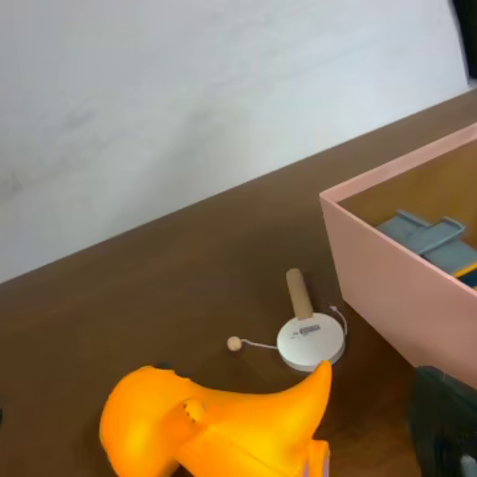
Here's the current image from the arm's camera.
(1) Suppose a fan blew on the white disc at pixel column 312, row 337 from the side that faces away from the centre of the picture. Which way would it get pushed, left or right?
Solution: left
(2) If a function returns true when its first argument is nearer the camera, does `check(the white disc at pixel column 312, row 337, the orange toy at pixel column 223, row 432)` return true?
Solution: no
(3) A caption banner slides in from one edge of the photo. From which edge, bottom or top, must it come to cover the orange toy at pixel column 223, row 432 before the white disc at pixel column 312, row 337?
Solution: bottom
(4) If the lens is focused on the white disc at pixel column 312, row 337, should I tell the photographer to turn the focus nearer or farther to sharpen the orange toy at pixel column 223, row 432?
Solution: nearer
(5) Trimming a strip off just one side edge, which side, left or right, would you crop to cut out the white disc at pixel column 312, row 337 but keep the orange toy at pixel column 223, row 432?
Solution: right
